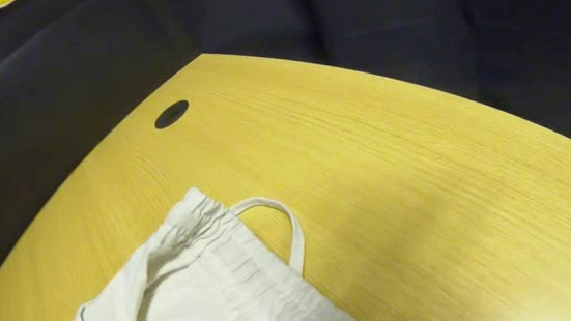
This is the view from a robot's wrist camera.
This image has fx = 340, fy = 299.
Operator: Okay, the spot at (403, 118) versus the spot at (19, 112): which one's closer to the camera?
Robot: The spot at (403, 118)
Operator: Could you estimate how far the spot at (444, 225) is from the camera?
Robot: 16.3 centimeters
Operator: Straight-line distance, the spot at (403, 118) to the spot at (294, 242)?
Robot: 13.2 centimeters
Operator: Which is further off, the spot at (156, 70) or the spot at (241, 104)?
Robot: The spot at (156, 70)
Operator: From the camera, how far is the spot at (294, 242)?
Robot: 18.6 centimeters
Operator: distance between the spot at (19, 112) and the spot at (492, 211)?
Robot: 54.2 centimeters
